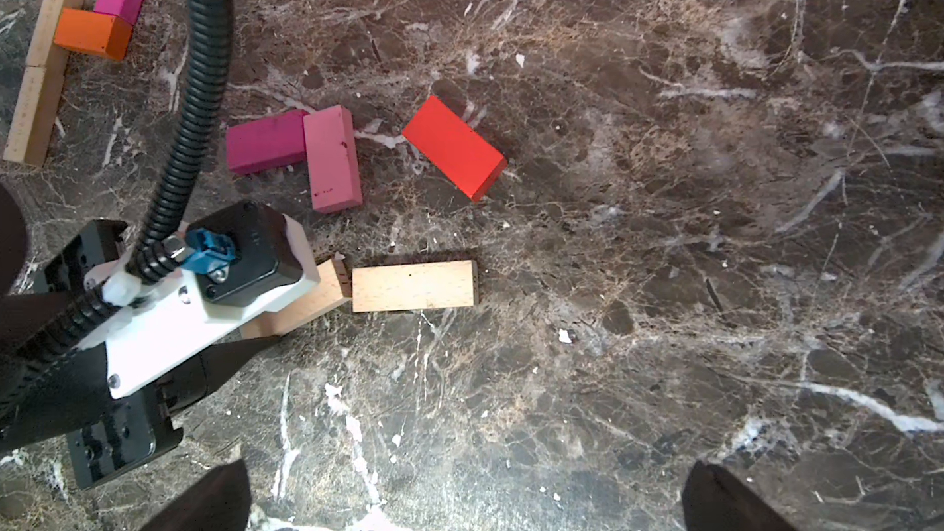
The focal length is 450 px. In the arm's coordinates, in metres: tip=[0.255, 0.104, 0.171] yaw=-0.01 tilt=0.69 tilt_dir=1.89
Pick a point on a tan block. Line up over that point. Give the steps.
Tan block: at (435, 285)
Where the gripper would land: (539, 384)
Offset right in the picture ≈ -0.057 m
Offset up in the picture ≈ 0.051 m
Picture right, in the arm's axes = (cos(yaw), sin(yaw)) = (cos(-0.01), sin(-0.01)) = (1.000, -0.010)
Picture up, in the arm's axes = (-sin(yaw), cos(yaw)) = (0.010, 1.000)
Move = offset right · picture right + offset up · picture up = -0.057 · (1.000, -0.010) + 0.051 · (0.010, 1.000) = (-0.056, 0.052) m
New position = tip + move = (0.255, 0.104) + (-0.056, 0.052) = (0.199, 0.156) m
Distance to move = √((-0.056)² + 0.052²) = 0.076 m
Already lined up (within 0.02 m)? 0.076 ≥ 0.02, so no
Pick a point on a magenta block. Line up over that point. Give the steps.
Magenta block: at (267, 142)
Where the gripper would land: (539, 384)
Offset right in the picture ≈ -0.176 m
Offset up in the picture ≈ 0.140 m
Picture right, in the arm's axes = (cos(yaw), sin(yaw)) = (cos(-0.01), sin(-0.01)) = (1.000, -0.010)
Picture up, in the arm's axes = (-sin(yaw), cos(yaw)) = (0.010, 1.000)
Move = offset right · picture right + offset up · picture up = -0.176 · (1.000, -0.010) + 0.140 · (0.010, 1.000) = (-0.175, 0.142) m
New position = tip + move = (0.255, 0.104) + (-0.175, 0.142) = (0.080, 0.246) m
Distance to move = √((-0.175)² + 0.142²) = 0.225 m
Already lined up (within 0.02 m)? 0.225 ≥ 0.02, so no
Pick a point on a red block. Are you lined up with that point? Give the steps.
Red block: at (448, 142)
Where the gripper would land: (539, 384)
Offset right in the picture ≈ -0.049 m
Offset up in the picture ≈ 0.131 m
Picture right, in the arm's axes = (cos(yaw), sin(yaw)) = (cos(-0.01), sin(-0.01)) = (1.000, -0.010)
Picture up, in the arm's axes = (-sin(yaw), cos(yaw)) = (0.010, 1.000)
Move = offset right · picture right + offset up · picture up = -0.049 · (1.000, -0.010) + 0.131 · (0.010, 1.000) = (-0.048, 0.131) m
New position = tip + move = (0.255, 0.104) + (-0.048, 0.131) = (0.207, 0.235) m
Distance to move = √((-0.048)² + 0.131²) = 0.140 m
Lined up (within 0.02 m)? 0.140 ≥ 0.02, so no
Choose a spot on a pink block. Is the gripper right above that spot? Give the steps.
Pink block: at (329, 125)
Where the gripper would land: (539, 384)
Offset right in the picture ≈ -0.129 m
Offset up in the picture ≈ 0.147 m
Picture right, in the arm's axes = (cos(yaw), sin(yaw)) = (cos(-0.01), sin(-0.01)) = (1.000, -0.010)
Picture up, in the arm's axes = (-sin(yaw), cos(yaw)) = (0.010, 1.000)
Move = offset right · picture right + offset up · picture up = -0.129 · (1.000, -0.010) + 0.147 · (0.010, 1.000) = (-0.128, 0.148) m
New position = tip + move = (0.255, 0.104) + (-0.128, 0.148) = (0.127, 0.252) m
Distance to move = √((-0.128)² + 0.148²) = 0.196 m
Lined up (within 0.02 m)? 0.196 ≥ 0.02, so no
